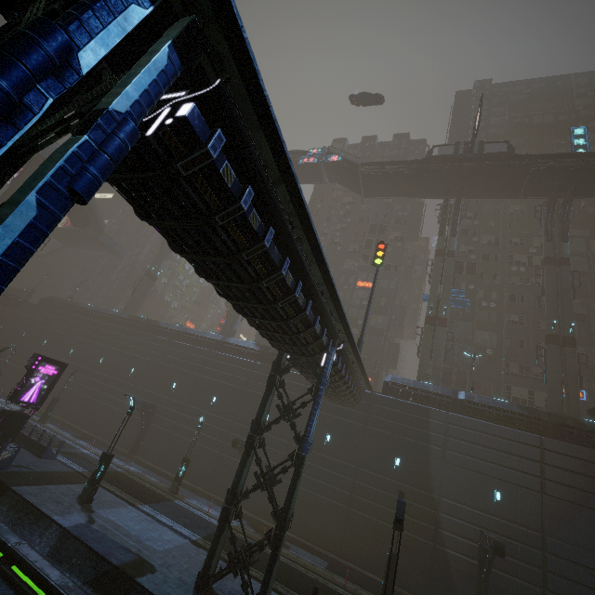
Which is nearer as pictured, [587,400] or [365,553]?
[365,553]

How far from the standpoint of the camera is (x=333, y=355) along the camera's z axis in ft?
50.4

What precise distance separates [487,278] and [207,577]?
42.1 metres

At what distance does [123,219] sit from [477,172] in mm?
71576

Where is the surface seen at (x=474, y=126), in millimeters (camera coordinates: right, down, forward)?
(18455, -17777, 31000)

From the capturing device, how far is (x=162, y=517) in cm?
1770

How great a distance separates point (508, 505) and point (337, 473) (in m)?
11.7

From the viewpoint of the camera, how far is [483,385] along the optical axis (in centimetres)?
3359

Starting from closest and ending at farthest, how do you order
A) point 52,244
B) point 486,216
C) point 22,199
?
1. point 22,199
2. point 486,216
3. point 52,244

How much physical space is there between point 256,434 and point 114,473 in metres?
15.7

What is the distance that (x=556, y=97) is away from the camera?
175 ft

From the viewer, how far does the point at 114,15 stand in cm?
373

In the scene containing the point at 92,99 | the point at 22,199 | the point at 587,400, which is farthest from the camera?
the point at 587,400

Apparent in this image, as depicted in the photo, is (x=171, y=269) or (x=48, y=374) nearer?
(x=48, y=374)

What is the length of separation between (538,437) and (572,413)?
6656 mm

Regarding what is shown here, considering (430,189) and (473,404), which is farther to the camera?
(430,189)

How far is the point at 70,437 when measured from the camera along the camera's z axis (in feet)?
91.9

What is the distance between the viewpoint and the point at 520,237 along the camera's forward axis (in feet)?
134

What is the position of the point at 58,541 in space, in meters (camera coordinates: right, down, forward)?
(-10.27, 10.47, 12.77)

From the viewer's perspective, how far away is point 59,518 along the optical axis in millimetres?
13789

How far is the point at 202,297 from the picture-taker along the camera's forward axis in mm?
75938

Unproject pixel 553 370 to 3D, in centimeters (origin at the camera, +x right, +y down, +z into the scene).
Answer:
(2291, 653, 2661)

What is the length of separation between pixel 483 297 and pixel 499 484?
24068 mm
